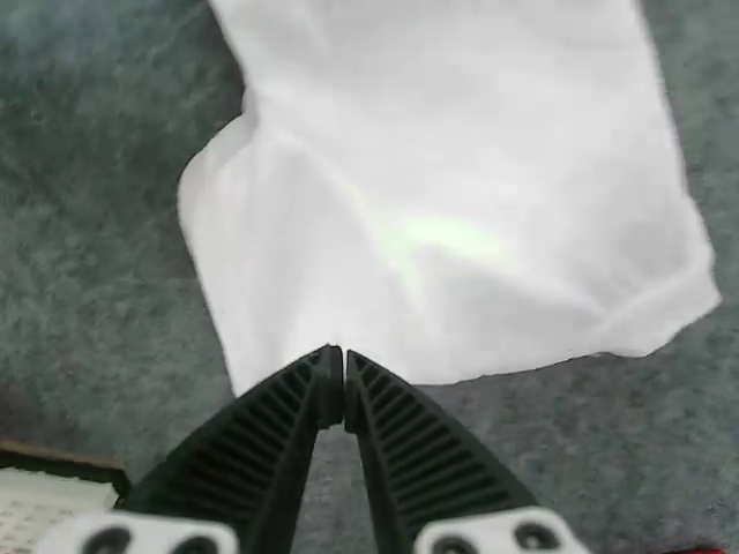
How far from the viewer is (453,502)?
0.271 ft

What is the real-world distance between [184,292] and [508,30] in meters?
0.171

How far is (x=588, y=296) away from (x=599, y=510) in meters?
0.132

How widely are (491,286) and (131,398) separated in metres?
0.175

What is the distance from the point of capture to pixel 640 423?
0.270 meters

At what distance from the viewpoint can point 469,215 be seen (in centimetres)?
22.5

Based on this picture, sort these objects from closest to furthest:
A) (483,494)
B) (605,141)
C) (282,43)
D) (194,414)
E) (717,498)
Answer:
1. (483,494)
2. (282,43)
3. (605,141)
4. (194,414)
5. (717,498)

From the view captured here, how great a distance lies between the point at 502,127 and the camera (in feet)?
0.702

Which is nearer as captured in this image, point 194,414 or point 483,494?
point 483,494

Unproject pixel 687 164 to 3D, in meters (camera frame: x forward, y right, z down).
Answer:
(0.226, 0.132, -0.049)

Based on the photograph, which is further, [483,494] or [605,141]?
[605,141]

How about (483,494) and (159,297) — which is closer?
(483,494)

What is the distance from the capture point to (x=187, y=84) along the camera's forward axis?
199 millimetres

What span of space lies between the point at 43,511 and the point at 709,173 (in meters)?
0.341

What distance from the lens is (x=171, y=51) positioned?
195 mm

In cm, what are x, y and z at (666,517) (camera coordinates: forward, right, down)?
(29.4, 16.1, 13.6)

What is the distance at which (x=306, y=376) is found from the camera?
4.77 inches

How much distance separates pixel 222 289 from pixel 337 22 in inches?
4.65

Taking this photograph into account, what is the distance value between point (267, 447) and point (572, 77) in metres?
0.188

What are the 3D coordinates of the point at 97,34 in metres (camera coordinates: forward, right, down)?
(0.191, -0.104, -0.089)

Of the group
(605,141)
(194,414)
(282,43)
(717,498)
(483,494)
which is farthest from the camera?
(717,498)

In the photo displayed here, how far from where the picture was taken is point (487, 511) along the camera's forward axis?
0.081 m

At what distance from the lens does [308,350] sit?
0.789ft
